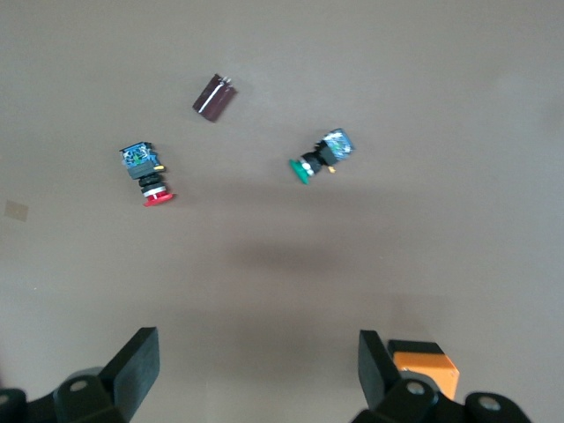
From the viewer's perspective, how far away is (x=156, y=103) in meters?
0.436

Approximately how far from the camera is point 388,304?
49.6 cm

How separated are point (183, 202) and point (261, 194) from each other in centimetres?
10.6

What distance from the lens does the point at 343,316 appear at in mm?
500

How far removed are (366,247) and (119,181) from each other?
13.73 inches

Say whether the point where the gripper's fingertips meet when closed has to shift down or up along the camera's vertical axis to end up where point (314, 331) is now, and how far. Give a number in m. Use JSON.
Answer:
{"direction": "down", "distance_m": 0.117}

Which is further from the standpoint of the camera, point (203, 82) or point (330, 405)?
point (330, 405)

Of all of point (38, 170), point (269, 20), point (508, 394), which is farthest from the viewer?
point (508, 394)

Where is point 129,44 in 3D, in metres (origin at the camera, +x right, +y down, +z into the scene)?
(-0.192, -0.210, 0.421)

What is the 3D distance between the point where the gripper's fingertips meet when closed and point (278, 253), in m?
0.315

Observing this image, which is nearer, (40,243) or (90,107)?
(90,107)

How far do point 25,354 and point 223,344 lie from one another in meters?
0.299

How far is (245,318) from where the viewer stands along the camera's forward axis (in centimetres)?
50.0

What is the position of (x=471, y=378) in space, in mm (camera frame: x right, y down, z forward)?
(292, 258, 525)

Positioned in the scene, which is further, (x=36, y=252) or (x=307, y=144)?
(x=36, y=252)

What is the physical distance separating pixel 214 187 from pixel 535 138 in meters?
0.430

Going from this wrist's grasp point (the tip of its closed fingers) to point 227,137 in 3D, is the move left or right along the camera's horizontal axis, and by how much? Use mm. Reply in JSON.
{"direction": "left", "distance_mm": 63}

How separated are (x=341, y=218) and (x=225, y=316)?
221 millimetres

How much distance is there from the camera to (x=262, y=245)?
0.476 meters

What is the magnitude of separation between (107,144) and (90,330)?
0.277 metres

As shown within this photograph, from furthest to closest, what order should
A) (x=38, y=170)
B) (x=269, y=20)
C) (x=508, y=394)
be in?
(x=508, y=394)
(x=38, y=170)
(x=269, y=20)

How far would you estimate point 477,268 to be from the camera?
0.485m

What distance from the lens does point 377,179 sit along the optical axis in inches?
17.99

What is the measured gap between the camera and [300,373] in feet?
1.708

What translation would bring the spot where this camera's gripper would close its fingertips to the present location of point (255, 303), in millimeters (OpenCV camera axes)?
(-31, 72, 331)

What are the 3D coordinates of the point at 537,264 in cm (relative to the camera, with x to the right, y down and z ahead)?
(36.2, 7.4, 48.4)

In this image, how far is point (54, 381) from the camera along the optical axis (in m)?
0.521
